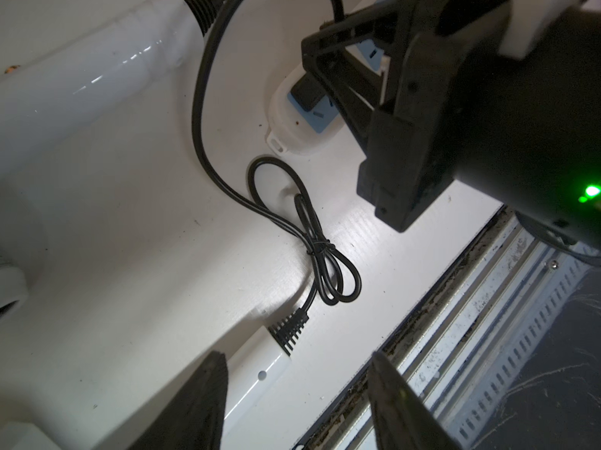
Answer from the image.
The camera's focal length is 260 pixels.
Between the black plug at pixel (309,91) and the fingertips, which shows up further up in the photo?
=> the black plug at pixel (309,91)
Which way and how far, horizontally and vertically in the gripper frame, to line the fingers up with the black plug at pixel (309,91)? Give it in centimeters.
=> 0.8 centimeters to the right / 8.3 centimeters up
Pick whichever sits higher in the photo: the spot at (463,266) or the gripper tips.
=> the spot at (463,266)
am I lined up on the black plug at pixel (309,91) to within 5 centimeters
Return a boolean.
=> false
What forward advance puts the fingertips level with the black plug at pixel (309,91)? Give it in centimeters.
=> 13.1 centimeters
